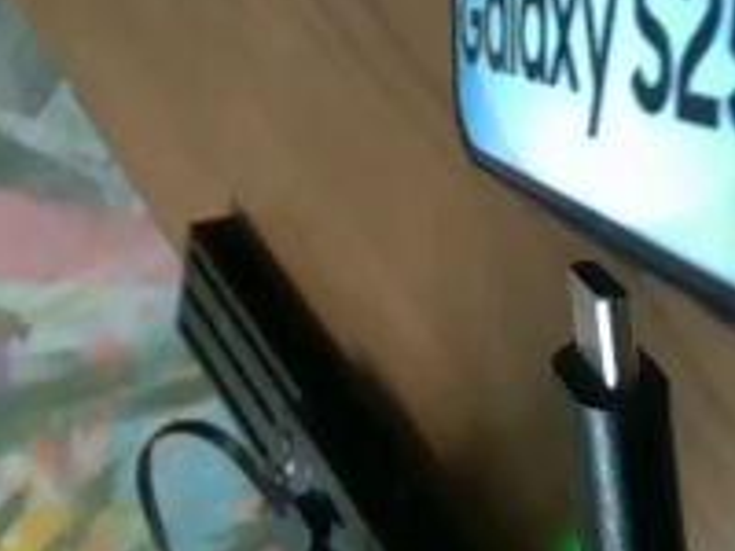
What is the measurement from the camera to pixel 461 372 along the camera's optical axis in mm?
387

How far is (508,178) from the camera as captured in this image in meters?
0.093

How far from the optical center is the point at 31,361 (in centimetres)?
105.1

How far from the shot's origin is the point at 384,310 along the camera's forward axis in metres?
0.422

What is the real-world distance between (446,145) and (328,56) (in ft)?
0.238

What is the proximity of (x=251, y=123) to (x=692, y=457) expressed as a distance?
0.246 metres

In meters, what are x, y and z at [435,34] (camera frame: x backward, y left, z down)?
(-0.361, -0.022, -0.072)

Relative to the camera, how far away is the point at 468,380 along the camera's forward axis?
1.260 ft

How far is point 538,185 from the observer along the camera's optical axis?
3.35 inches

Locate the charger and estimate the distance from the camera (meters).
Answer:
(622,483), 0.085 meters

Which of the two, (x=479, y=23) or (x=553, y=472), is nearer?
(x=479, y=23)

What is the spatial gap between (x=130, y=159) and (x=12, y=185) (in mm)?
351

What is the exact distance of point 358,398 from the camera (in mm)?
446

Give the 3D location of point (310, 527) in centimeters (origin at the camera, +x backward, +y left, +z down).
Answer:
(-43.7, 1.8, 8.9)

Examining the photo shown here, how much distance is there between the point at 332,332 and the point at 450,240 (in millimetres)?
95

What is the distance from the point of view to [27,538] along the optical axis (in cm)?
118.0

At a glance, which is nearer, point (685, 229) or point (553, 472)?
point (685, 229)

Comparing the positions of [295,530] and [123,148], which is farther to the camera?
[123,148]
